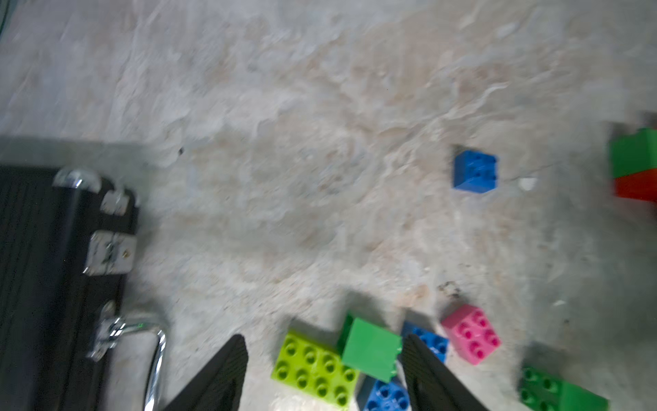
Tool tip moves 3cm along its heading. Still short of the green lego brick at 309,369 afterwards? Write 1 for yes and 0 for no.
1
Next target the blue brick at 475,174: what gripper-frame move gets the fingertips there in cm? Round it. Leave out the unit. Count left and down and forward as positive.
[-14, -2, 15]
In end-effector terms, how much left/right and up/down until the tool tip points at the green lego brick at 309,369 in cm? Round it. Leave out the unit. Use signs: + is left and down.
[1, 10]
How far apart sideways are the gripper tips and the black case at 53,300, and in what direction in cm? Round it. Leave out the unit. Positive means left.
16
how far do the fingers have to go forward to get to the black case at 53,300
Give it in cm. Round it. Leave out the unit.
4
Where is the chrome handle at 115,326 left-right relative to the gripper fingers, and how far in cm? Round it. Leave out the unit. Use signs: + is left.
15
Report the depth value at the chrome handle at 115,326. Give it in cm. Round it. Leave out the unit.
16
